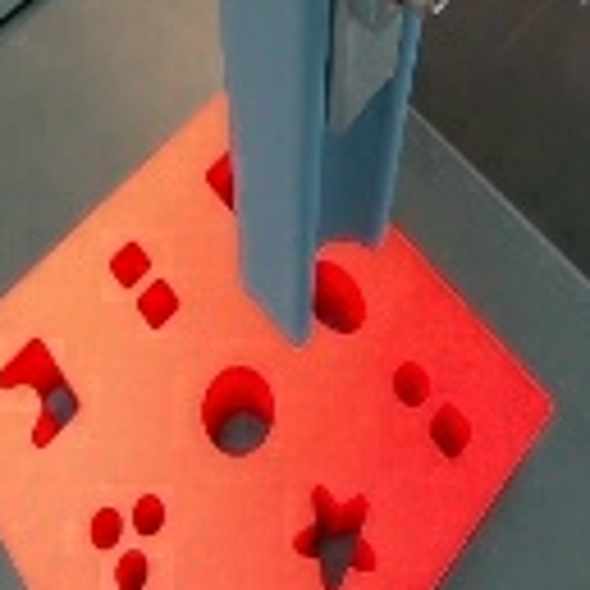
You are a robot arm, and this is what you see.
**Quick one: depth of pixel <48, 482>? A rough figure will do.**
345 mm

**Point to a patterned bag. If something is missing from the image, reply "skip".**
skip

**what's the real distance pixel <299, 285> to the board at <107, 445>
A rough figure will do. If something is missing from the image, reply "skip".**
212 mm

